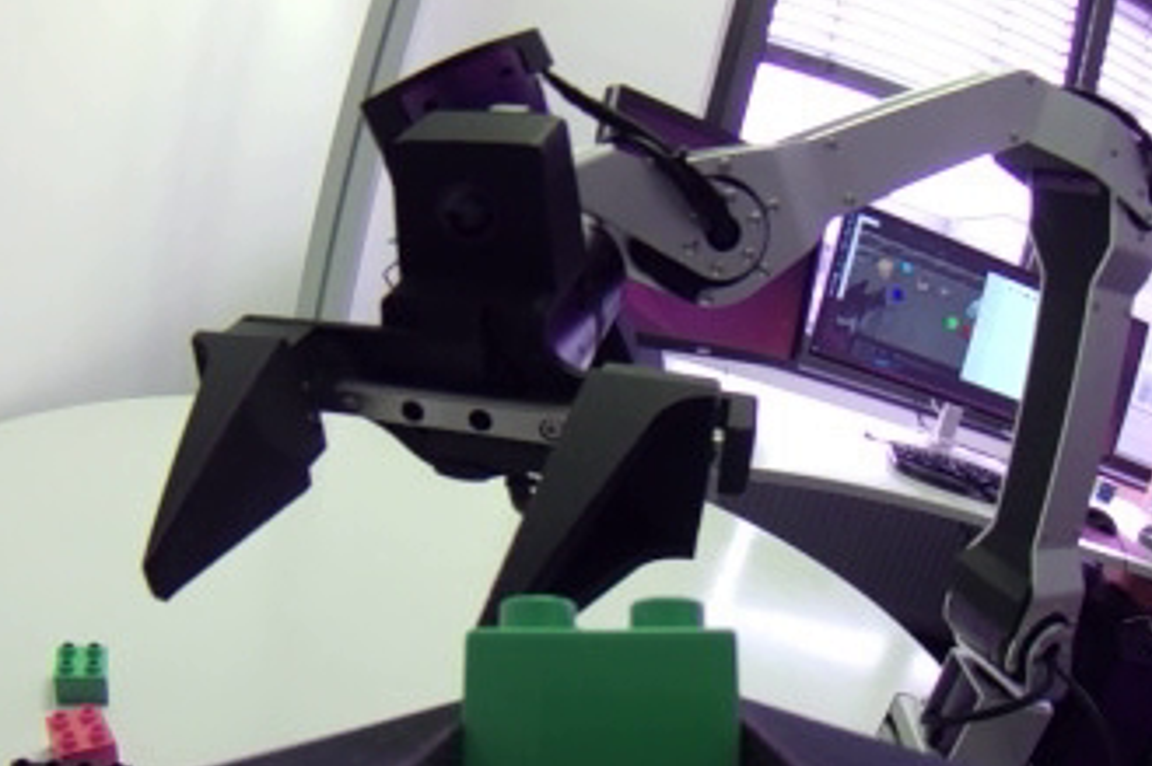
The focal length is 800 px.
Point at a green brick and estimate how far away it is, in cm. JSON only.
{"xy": [600, 704], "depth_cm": 9.4}
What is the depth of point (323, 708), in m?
0.429
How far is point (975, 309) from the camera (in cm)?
167.8
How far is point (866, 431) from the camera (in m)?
1.778
